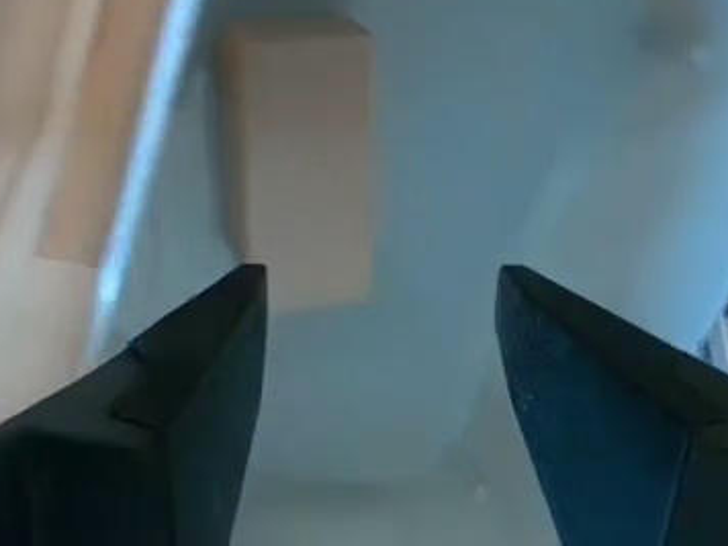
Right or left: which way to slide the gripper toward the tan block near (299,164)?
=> Left.
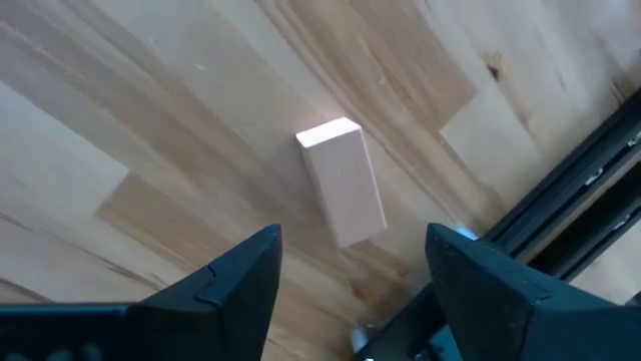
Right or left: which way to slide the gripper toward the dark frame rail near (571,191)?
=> Right.
